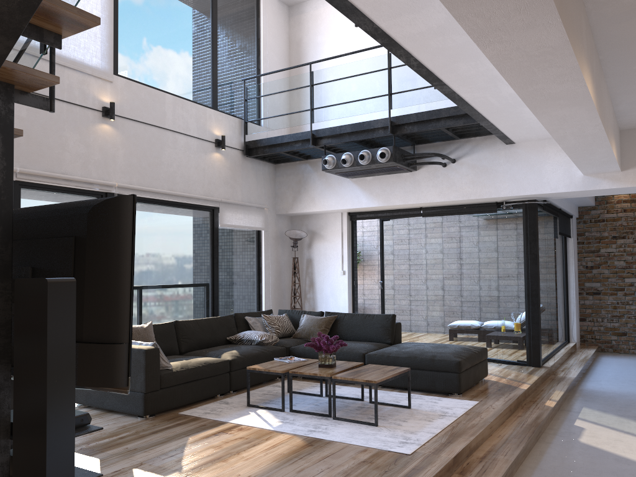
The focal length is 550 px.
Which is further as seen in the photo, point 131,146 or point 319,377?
point 131,146

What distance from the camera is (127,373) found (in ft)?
6.78

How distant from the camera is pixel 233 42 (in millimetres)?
7620

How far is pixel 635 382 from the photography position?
6.70 m

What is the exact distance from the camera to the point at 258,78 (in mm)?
8032

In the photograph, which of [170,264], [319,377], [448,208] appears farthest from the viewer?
[448,208]

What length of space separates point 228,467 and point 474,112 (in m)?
3.71

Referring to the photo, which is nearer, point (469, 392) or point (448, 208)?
point (469, 392)

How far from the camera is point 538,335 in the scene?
264 inches

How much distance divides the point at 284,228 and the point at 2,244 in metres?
6.21

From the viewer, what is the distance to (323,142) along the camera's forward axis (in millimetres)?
7004

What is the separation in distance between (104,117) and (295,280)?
12.0ft

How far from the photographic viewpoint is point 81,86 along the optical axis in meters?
5.48

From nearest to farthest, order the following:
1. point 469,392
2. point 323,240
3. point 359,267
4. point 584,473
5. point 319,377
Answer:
point 584,473 < point 319,377 < point 469,392 < point 323,240 < point 359,267

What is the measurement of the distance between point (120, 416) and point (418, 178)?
14.6 ft

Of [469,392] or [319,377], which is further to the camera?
[469,392]

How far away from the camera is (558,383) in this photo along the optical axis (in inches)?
245

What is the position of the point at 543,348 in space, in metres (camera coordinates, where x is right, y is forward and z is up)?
(2.89, 7.07, -1.31)

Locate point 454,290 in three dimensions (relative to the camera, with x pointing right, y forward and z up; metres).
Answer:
(1.90, 7.64, -0.61)

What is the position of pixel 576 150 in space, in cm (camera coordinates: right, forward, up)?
(223, 475, 83)

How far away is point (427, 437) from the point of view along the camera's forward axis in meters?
3.95

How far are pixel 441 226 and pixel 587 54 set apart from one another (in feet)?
15.7

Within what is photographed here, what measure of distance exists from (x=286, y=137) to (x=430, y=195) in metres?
2.03
